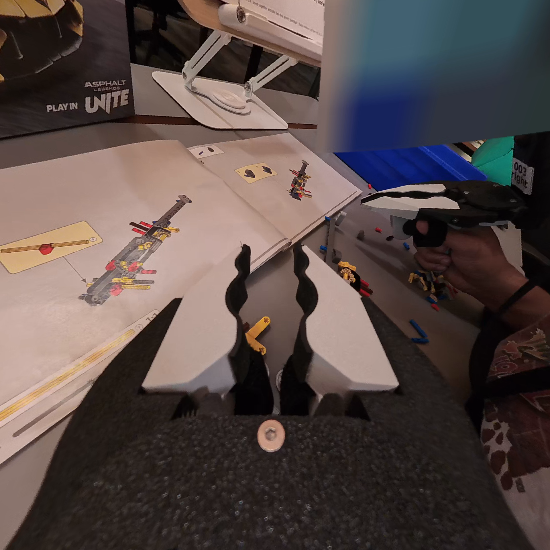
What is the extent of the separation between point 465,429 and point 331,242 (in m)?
0.26

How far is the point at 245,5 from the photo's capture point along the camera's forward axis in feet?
0.89

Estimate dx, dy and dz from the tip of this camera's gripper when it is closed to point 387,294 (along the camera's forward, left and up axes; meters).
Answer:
(0.145, -0.145, -0.039)

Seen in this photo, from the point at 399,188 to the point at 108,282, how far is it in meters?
0.33

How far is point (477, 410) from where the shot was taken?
0.23 m

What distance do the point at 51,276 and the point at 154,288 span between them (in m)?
0.06

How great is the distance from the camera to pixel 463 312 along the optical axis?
345 mm

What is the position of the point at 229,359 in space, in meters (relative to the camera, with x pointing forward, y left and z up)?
(0.070, 0.014, -0.026)

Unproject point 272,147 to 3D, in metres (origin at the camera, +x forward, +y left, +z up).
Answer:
(0.404, 0.004, 0.223)

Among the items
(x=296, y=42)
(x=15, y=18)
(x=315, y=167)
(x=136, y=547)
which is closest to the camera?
(x=136, y=547)

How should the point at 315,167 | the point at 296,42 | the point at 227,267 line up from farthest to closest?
the point at 315,167 > the point at 296,42 > the point at 227,267

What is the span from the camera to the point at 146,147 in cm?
25.4

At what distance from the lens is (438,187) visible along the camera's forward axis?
29.2cm

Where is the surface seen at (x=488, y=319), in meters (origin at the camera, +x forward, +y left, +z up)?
(0.337, -0.311, -0.065)

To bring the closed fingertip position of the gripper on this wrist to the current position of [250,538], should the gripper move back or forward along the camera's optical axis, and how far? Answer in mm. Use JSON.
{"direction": "back", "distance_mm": 115}

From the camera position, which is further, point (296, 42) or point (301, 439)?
point (296, 42)

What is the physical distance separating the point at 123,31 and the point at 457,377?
0.52m

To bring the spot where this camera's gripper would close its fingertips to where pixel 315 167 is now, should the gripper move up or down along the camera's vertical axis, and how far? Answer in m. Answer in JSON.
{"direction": "up", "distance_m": 0.185}

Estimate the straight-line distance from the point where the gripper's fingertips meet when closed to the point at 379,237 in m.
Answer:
0.28

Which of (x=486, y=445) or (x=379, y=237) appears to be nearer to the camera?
(x=486, y=445)

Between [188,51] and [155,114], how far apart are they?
247.3cm

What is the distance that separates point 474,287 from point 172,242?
0.37 metres

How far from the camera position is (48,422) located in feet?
0.40

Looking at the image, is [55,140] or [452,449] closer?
[452,449]

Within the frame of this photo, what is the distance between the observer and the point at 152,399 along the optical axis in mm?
60

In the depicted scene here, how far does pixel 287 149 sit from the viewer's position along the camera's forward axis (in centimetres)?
42.6

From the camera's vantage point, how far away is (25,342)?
13.5 centimetres
